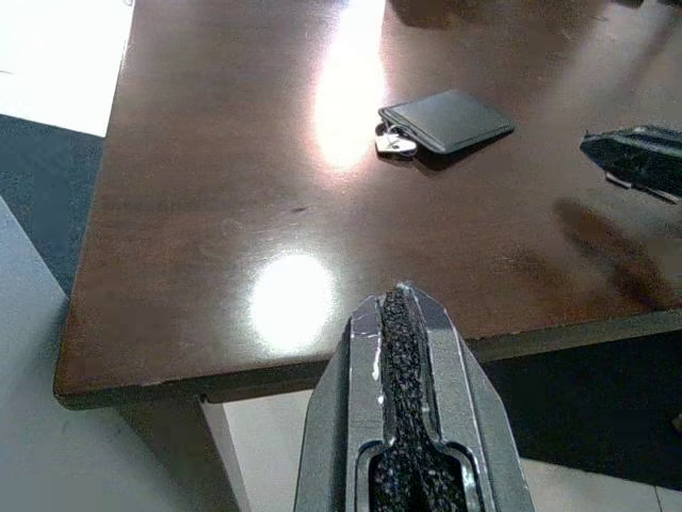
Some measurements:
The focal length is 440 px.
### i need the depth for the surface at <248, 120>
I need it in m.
0.327

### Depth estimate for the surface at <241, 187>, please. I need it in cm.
27.9

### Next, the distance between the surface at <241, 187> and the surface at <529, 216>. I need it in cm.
19.4

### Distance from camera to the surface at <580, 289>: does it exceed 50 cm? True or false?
false

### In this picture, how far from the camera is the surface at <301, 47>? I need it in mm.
411

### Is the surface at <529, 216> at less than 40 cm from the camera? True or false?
true

